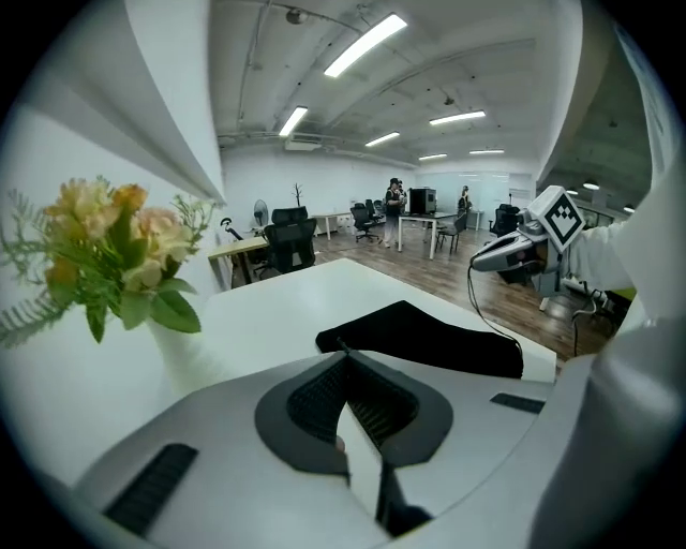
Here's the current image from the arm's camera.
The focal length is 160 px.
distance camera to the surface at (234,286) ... 215.9 cm.
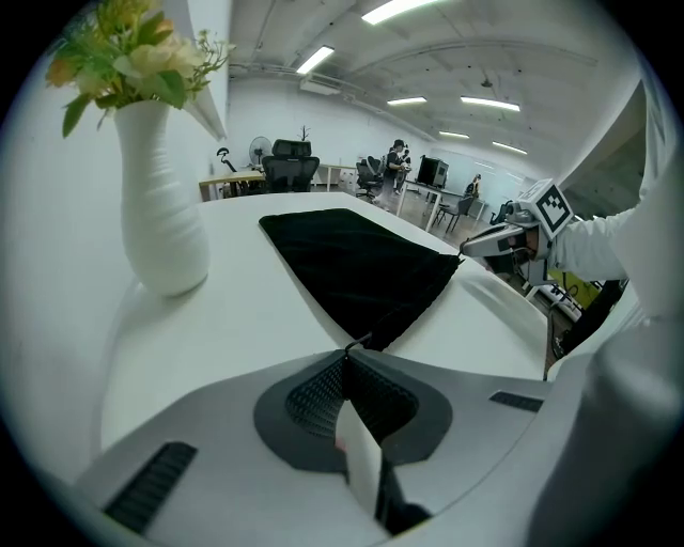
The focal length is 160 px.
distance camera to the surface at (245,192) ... 199.9 cm.
